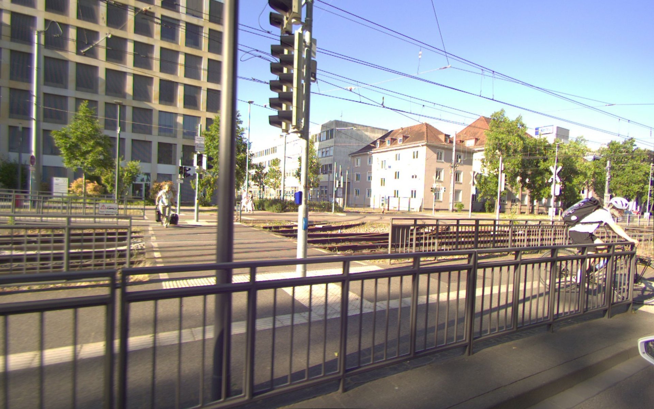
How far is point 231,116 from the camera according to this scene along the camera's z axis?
89.2 inches

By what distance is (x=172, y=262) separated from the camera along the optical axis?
6537 millimetres

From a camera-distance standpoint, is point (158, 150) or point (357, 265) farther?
point (158, 150)

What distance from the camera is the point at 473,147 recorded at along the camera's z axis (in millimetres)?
66360

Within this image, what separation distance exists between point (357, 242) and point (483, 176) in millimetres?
49463

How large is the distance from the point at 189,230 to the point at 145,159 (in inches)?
1363

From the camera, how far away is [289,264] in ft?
21.5

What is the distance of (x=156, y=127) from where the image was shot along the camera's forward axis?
41347 millimetres

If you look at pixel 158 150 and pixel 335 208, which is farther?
pixel 158 150

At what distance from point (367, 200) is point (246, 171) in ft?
126

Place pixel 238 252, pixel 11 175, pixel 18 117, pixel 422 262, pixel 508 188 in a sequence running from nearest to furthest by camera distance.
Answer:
pixel 422 262 < pixel 238 252 < pixel 11 175 < pixel 18 117 < pixel 508 188

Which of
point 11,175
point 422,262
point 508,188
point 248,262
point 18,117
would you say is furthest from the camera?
point 508,188

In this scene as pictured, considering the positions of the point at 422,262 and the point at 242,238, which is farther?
the point at 242,238

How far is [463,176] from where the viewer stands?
55859 mm

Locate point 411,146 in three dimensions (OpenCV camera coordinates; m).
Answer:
(13.02, -9.21, 53.21)

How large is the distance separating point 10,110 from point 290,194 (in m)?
44.4

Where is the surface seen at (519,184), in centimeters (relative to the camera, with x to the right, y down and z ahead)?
(3395, -376, 5998)

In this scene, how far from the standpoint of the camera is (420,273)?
6.34 metres

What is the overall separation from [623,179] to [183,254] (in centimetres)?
8960

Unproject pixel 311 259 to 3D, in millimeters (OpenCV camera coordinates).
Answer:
(-392, 1097, 7294)

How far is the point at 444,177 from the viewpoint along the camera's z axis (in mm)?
53570

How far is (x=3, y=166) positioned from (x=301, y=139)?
40.3 metres

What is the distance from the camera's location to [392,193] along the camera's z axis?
57441 millimetres
